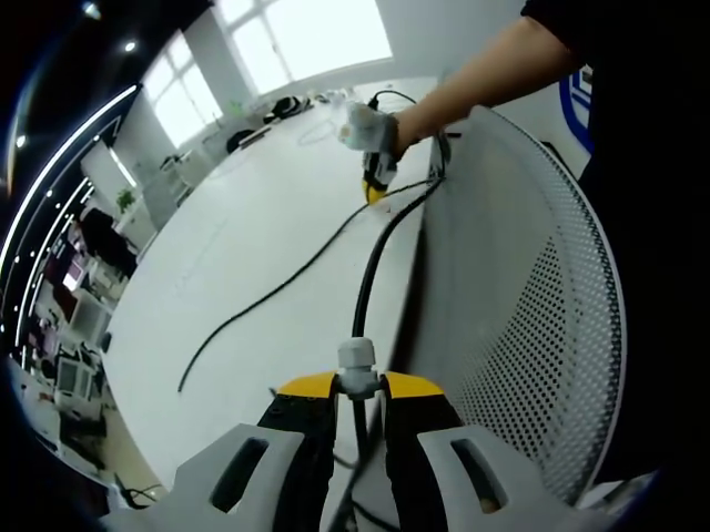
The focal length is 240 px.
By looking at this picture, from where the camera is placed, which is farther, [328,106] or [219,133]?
[219,133]

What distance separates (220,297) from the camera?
43.5 cm

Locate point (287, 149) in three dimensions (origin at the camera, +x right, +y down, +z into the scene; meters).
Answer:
(-0.293, -0.495, 0.847)

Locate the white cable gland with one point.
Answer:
(357, 359)

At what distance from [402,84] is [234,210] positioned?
1.370 m

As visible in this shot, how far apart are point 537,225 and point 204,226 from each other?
33.39 inches

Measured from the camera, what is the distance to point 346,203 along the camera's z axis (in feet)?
1.633

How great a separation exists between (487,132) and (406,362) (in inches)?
11.61

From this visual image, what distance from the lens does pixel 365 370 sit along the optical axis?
0.372 ft

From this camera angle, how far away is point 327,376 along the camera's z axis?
10.6 cm

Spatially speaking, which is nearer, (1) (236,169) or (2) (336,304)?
(2) (336,304)

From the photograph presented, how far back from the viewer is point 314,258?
1.392 ft

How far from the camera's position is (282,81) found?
72.59 inches

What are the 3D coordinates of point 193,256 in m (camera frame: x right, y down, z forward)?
(-0.494, -0.037, 0.575)

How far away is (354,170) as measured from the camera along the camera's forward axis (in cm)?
57.9

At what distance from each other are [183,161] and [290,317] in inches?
130.10

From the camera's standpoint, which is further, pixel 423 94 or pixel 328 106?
pixel 328 106

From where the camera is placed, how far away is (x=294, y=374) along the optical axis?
30.3 centimetres
